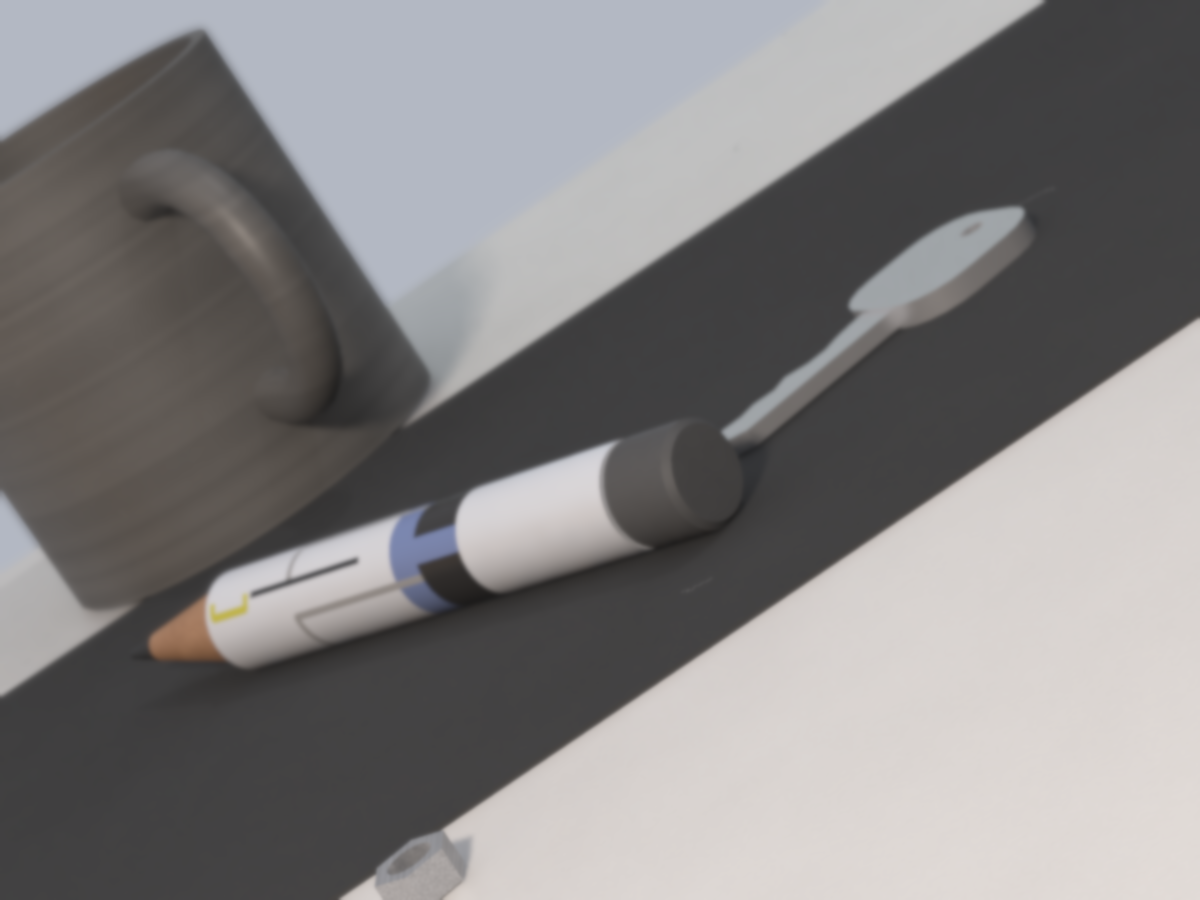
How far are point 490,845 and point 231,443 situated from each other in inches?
8.37

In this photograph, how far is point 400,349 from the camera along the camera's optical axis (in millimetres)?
651

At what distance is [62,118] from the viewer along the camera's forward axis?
681mm

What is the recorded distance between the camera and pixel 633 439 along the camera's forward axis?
18.84 inches

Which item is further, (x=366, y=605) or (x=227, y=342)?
(x=227, y=342)

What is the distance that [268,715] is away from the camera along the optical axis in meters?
0.522

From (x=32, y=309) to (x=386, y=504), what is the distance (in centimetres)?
7.5

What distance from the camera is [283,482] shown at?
0.625 meters

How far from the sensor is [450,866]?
0.415m

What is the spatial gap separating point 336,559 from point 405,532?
0.63 inches

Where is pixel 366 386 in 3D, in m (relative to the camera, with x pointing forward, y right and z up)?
(0.636, -0.043, 0.012)

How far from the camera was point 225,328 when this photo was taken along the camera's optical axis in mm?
620

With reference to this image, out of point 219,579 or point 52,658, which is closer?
point 219,579

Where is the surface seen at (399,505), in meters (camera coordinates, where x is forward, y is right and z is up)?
(0.588, -0.034, -0.009)

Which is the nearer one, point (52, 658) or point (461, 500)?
point (461, 500)

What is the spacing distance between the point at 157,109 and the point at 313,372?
6.0 cm

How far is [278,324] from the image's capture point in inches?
23.25
